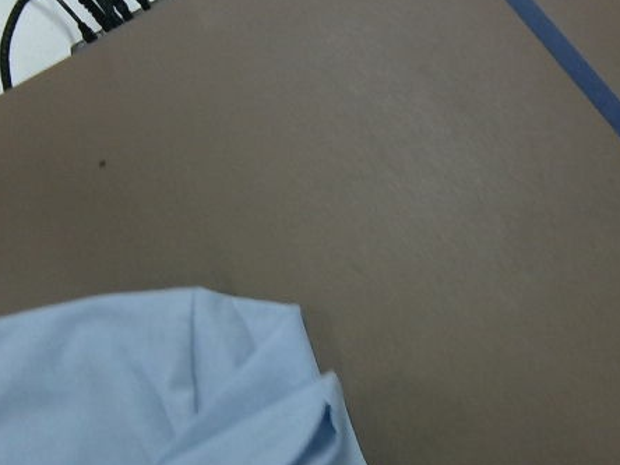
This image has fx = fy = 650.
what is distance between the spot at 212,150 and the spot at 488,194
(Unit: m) 0.133
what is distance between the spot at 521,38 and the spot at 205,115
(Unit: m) 0.156
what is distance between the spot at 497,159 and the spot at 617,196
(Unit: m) 0.051
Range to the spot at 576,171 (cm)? 26.6
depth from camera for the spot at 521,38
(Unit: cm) 29.9
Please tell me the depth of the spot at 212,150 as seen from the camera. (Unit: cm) 31.9
